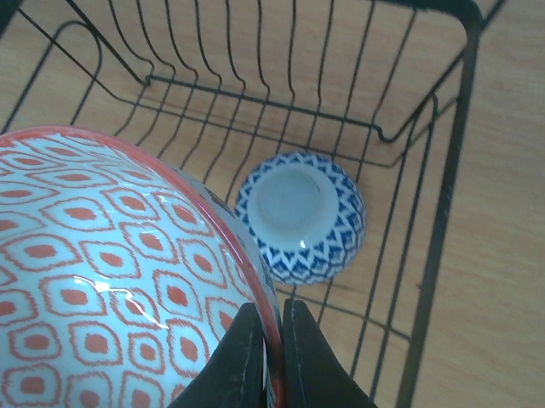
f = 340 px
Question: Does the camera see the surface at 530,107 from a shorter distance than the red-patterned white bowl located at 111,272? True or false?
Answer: False.

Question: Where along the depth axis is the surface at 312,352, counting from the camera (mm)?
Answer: It's roughly 63 millimeters from the lens.

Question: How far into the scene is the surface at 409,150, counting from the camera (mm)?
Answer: 328 millimeters or so.

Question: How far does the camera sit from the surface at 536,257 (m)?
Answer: 0.291 meters from the camera.

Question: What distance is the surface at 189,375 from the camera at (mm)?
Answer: The depth is 126 millimeters.

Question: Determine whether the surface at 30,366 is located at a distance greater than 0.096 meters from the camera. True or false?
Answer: True.

